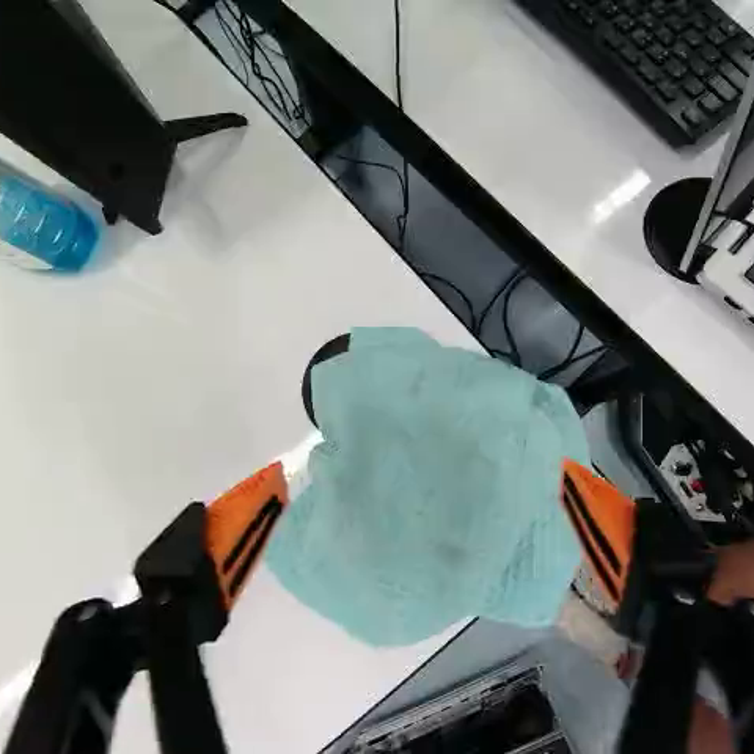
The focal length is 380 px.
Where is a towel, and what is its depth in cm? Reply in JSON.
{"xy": [426, 472], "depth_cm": 24.4}
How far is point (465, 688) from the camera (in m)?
0.888
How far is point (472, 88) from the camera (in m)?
0.320
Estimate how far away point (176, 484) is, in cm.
29.9
